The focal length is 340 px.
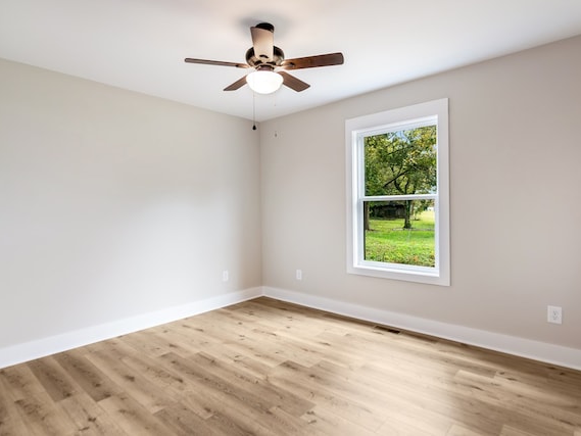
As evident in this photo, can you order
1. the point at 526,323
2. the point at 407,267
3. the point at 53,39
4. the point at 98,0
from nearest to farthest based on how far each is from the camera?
the point at 98,0 < the point at 53,39 < the point at 526,323 < the point at 407,267

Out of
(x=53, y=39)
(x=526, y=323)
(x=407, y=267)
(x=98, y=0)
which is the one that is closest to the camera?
(x=98, y=0)

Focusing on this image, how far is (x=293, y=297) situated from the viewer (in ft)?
14.7

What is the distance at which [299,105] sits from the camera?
13.4 ft

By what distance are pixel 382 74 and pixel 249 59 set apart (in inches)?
56.4

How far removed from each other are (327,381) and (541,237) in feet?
6.58

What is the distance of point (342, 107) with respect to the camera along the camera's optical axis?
3928 mm

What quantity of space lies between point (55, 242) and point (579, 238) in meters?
4.20

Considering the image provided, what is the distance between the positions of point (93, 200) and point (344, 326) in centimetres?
277

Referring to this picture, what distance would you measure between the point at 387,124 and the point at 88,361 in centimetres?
350

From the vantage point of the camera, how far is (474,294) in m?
3.10

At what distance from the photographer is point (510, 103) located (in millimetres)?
2887

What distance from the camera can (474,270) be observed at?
3.10 metres

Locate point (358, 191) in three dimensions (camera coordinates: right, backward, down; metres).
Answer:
(0.77, -3.93, -0.30)

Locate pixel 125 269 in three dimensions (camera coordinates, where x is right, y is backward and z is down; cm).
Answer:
(-168, -341, 52)

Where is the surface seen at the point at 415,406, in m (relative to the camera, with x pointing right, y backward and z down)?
(0.76, -2.15, 1.16)

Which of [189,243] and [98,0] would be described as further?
[189,243]

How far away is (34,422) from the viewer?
6.41 ft

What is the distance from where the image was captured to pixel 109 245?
130 inches

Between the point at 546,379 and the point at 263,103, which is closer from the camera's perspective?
the point at 546,379

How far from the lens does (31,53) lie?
8.52 ft

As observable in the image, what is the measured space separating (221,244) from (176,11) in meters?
2.74

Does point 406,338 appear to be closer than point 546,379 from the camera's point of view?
No
